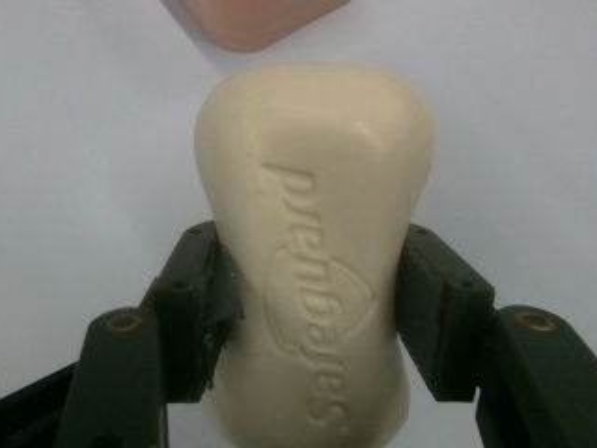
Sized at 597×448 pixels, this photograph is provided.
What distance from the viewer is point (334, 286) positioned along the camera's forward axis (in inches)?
3.25

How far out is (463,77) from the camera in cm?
19.6

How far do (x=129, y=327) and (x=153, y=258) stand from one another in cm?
9.9

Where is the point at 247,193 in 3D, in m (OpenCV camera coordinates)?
(-0.010, -0.006, 0.080)

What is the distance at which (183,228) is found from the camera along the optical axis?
163 mm

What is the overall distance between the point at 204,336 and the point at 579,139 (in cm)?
20.0

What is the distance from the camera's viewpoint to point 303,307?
8.2cm

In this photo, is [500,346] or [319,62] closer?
[500,346]

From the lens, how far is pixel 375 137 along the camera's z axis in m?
0.078

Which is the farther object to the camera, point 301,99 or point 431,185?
point 431,185

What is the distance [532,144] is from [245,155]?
164 mm

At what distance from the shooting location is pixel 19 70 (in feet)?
0.556

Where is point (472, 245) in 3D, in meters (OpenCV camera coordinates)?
(0.074, 0.009, 0.178)

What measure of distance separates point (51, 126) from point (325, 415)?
161 millimetres

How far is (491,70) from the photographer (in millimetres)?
199

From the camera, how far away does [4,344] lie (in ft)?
0.475

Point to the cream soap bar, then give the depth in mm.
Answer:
[316,251], 81 mm

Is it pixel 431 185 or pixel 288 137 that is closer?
pixel 288 137
